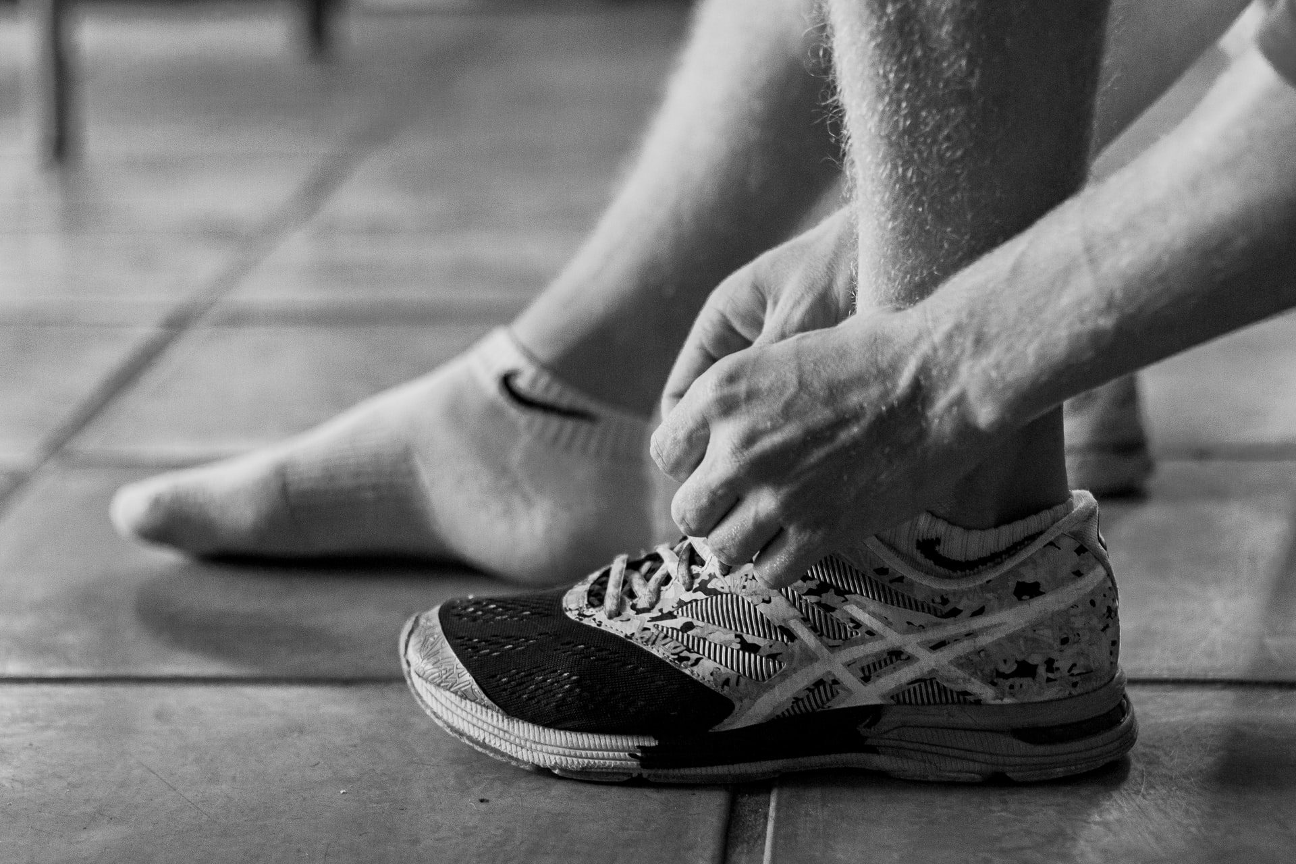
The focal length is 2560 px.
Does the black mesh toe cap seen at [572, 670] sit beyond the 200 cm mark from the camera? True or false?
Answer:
false
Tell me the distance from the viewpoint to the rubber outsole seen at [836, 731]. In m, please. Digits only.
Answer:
1.014
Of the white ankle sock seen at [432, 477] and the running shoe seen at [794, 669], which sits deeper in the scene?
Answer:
white ankle sock
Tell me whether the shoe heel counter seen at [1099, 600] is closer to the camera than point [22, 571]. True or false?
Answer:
true
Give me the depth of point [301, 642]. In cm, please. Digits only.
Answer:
118.5
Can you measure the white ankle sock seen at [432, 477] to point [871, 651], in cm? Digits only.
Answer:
33.7
